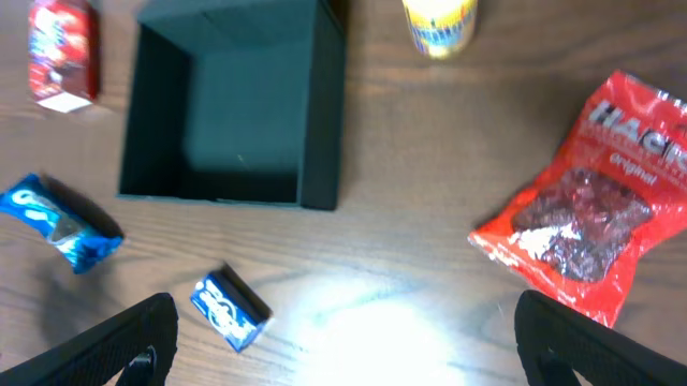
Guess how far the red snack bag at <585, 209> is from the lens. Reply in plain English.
Approximately 24.9cm.
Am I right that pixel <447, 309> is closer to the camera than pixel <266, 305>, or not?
Yes
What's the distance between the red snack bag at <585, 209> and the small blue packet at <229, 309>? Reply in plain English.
My estimate is 31.7cm.
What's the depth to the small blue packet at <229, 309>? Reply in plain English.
Depth: 34.0cm.
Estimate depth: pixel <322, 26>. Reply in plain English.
29.9cm or so.
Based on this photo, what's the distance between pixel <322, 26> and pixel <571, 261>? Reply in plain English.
Close to 27.1cm.
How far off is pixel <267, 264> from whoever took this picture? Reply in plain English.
I'd estimate 35.8cm.
